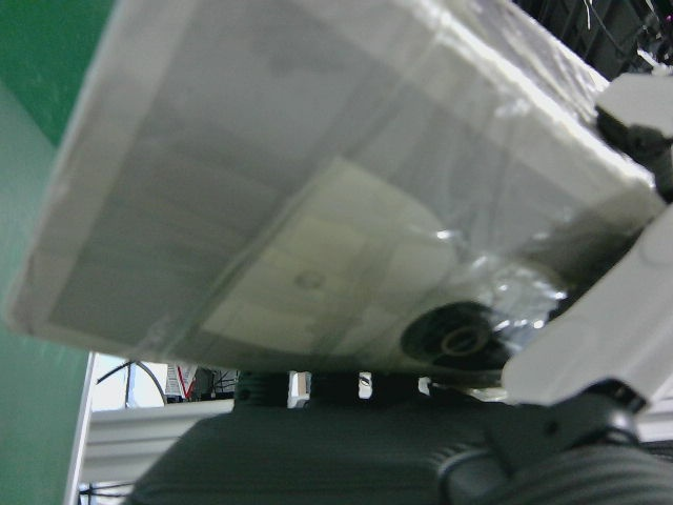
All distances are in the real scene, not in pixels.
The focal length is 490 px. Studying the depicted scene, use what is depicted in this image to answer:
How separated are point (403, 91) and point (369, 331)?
50 mm

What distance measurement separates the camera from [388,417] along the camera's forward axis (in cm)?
8.5

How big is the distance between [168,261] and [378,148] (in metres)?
0.038

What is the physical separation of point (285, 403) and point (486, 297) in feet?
0.158

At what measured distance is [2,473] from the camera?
10.22 inches

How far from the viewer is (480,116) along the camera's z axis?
0.070 meters

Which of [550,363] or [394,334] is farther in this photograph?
[394,334]

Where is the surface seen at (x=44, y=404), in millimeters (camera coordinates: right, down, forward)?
(-184, 93, 304)

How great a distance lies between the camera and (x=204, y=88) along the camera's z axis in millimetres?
63

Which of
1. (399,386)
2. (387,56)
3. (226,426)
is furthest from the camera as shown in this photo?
(399,386)

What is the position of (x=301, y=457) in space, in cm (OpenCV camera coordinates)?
(-0.6, 3.3, 7.9)

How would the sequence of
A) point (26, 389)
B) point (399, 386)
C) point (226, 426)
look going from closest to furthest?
point (226, 426) < point (399, 386) < point (26, 389)

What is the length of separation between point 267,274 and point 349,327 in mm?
23

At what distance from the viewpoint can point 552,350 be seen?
0.079m

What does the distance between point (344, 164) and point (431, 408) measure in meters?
0.050

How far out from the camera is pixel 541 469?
64 mm

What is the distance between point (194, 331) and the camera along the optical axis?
9.3cm

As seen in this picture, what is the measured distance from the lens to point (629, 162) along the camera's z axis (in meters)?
0.084

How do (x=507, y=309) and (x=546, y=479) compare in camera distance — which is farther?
(x=507, y=309)

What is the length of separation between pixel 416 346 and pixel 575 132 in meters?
0.050

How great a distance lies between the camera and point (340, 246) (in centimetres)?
8.1

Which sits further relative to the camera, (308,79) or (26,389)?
(26,389)

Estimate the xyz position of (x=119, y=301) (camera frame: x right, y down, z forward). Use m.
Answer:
(-0.038, 0.008, 0.085)
